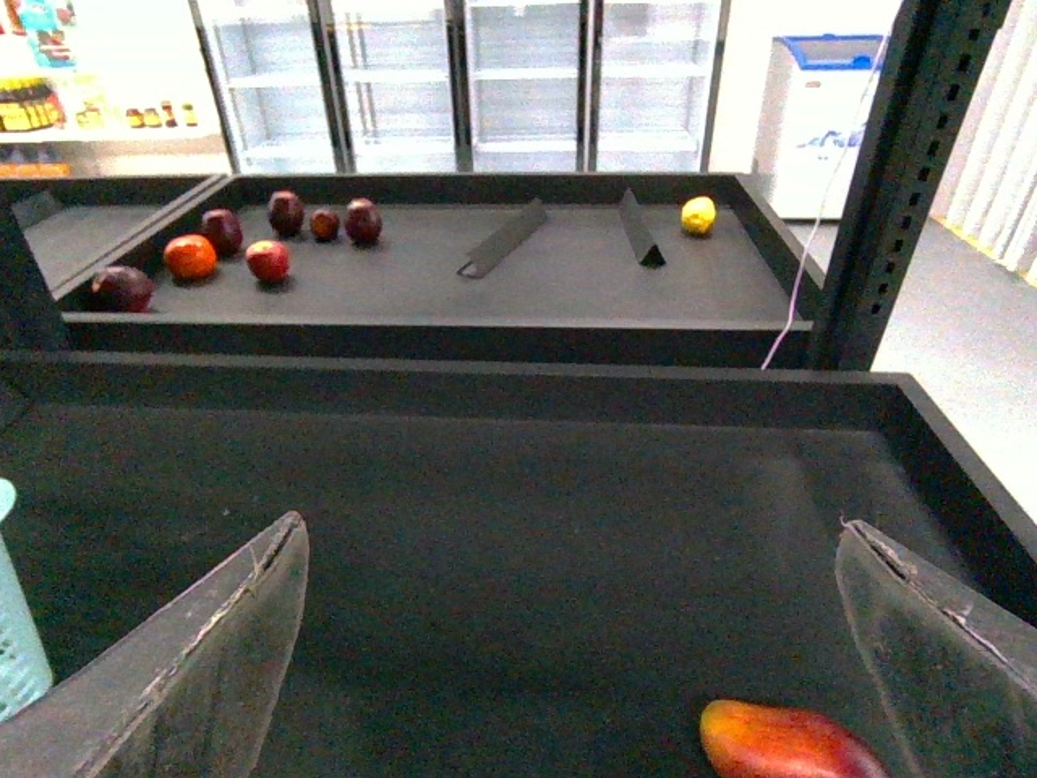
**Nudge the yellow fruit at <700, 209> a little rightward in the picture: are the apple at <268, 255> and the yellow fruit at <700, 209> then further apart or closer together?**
further apart

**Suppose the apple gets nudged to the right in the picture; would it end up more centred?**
yes

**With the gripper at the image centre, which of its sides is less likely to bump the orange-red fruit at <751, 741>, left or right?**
left

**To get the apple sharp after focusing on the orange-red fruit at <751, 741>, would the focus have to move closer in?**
no

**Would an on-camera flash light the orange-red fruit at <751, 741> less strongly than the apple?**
no

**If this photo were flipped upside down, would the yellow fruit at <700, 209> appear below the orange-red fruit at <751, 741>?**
yes

